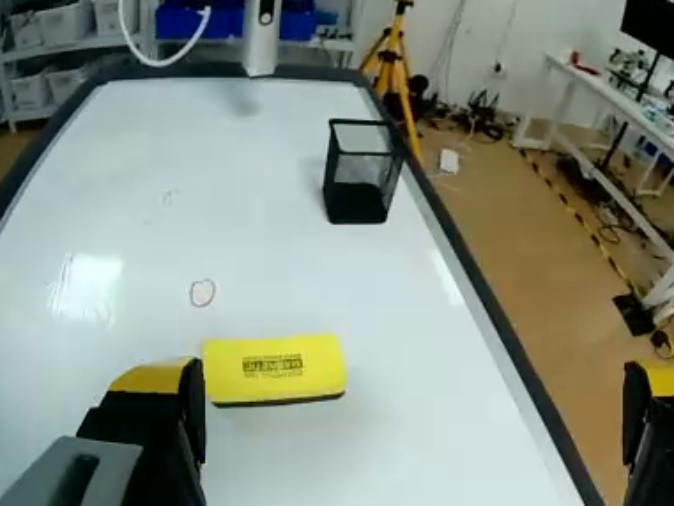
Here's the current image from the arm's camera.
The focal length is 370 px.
**depth from camera for the holder located at (359, 170)
Give it in metres.**
Roughly 0.4 m from the viewpoint.

**i need the depth for the spot at (421, 11)
Give it in metres.**
The camera is 2.1 m from the spot at (421, 11).

**What's the depth to the eraser located at (275, 368)? Give it in metres.**
The camera is 0.3 m from the eraser located at (275, 368).

**Which is at less depth: the spot at (163, 255) or the spot at (497, 32)?**
The spot at (163, 255) is closest.

**Let me check the distance from the spot at (616, 345) to the eraser located at (275, 368). Give it in metres.**
approx 1.6 m

**Camera distance of the spot at (130, 291)? Give it in metres.**
The camera is 0.3 m from the spot at (130, 291).

